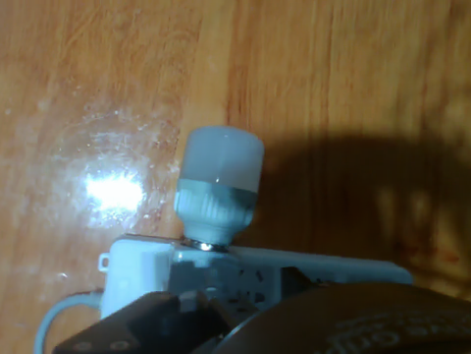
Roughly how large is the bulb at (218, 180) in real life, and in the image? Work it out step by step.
Real size ≈ 7.2 cm
Edges: (207, 250), (227, 127)
Apparent size = sqrt((227 - 207)^2 + (250 - 127)^2) = 125 px
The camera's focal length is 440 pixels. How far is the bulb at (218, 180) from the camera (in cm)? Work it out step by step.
Distance = focal length * real size / apparent size = 440 * 7.2 / 125 = 25.3 cm
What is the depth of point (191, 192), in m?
0.25
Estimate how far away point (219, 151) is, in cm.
25.3
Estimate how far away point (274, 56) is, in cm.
34.6
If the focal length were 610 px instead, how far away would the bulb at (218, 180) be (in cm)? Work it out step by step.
Distance = focal length * real size / apparent size = 610 * 7.2 / 125 = 35.1 cm
